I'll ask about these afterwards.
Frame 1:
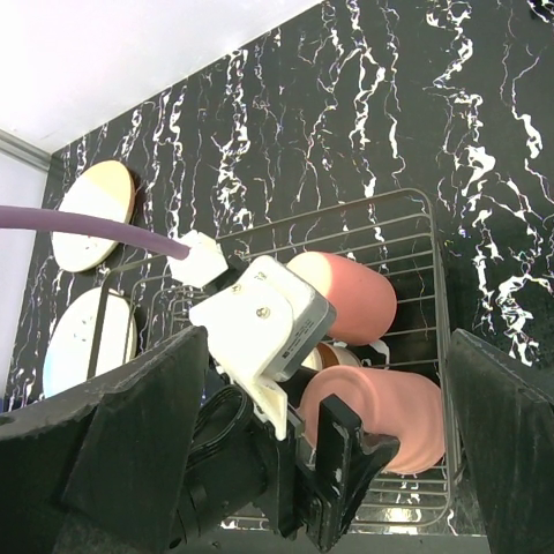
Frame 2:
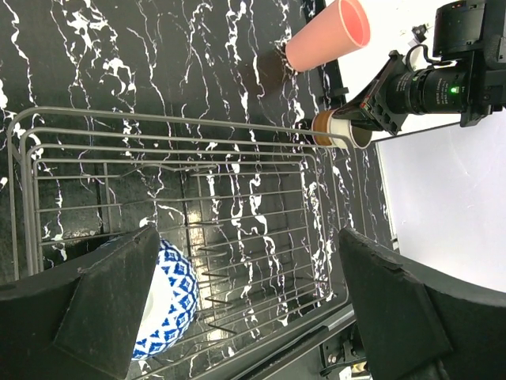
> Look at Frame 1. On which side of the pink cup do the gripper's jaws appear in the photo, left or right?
left
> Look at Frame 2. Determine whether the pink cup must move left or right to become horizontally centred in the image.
left
